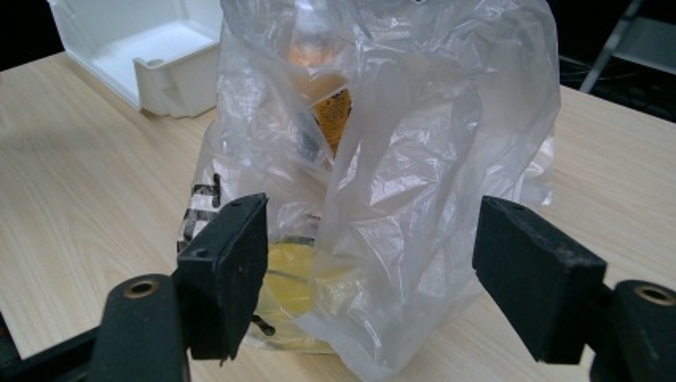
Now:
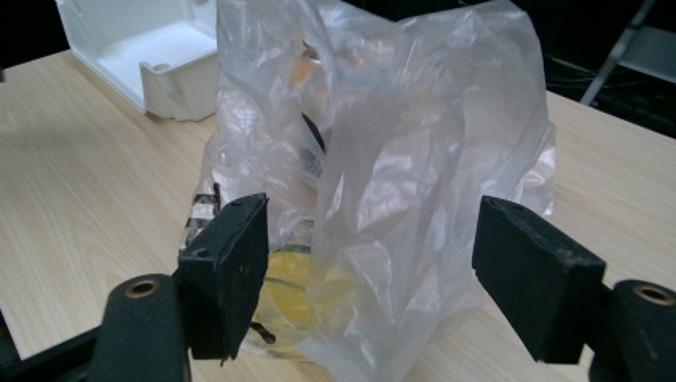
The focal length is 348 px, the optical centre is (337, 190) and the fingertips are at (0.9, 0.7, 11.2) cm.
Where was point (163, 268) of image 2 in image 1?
[162, 262]
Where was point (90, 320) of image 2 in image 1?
[89, 316]
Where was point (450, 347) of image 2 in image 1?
[454, 333]
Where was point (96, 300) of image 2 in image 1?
[95, 295]
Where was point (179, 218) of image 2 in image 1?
[177, 213]
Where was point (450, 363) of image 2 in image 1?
[454, 348]
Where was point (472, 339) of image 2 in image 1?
[475, 323]
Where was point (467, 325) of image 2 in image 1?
[471, 310]
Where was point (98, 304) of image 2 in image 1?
[97, 300]
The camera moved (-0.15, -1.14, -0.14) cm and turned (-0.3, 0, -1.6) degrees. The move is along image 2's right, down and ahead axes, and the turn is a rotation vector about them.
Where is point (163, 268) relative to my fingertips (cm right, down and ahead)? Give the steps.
Same point in image 1: (162, 262)
Lens distortion: small
Corrected for the turn = (162, 262) rotated by (0.3, 0, 1.6) degrees = (160, 255)
Disparity in y = 255 − 268 = -13 px
Pixels from centre = 255 − 190 = 65 px
Depth = (focal length × move down − pixels from centre × move ahead) ÷ disparity = (348 × (-1.14) − 65 × (-0.14)) ÷ (-13) = (-396.72 − (-9.1)) ÷ (-13) = -387.62 ÷ (-13) = 29.8 cm
Right of the camera = (x − centre x) × depth ÷ focal length = (163 − 337) × 29.8 ÷ 348 = -14.9 cm
Down from the camera = (y − centre y) × depth ÷ focal length = (268 − 190) × 29.8 ÷ 348 = 6.7 cm
From the fingertips = (right, down, depth) − fingertips = (-14.9, 6.7, 29.8) − (0.9, 0.7, 11.2) = (-15.8, 6.0, 18.6) cm
Would the fingertips close on that exact spot? no
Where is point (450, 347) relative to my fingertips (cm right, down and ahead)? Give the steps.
Same point in image 1: (454, 333)
Lens distortion: small, but there's too little parallax to triangulate reliably
Estimated depth ≈ 24.7 cm
Right of the camera ≈ 8.1 cm
Down from the camera ≈ 11.3 cm
From the fingertips = (right, down, depth) − fingertips = (8.1, 11.3, 24.7) − (0.9, 0.7, 11.2) = (7.2, 10.6, 13.5) cm
Would the fingertips close on that exact spot? no
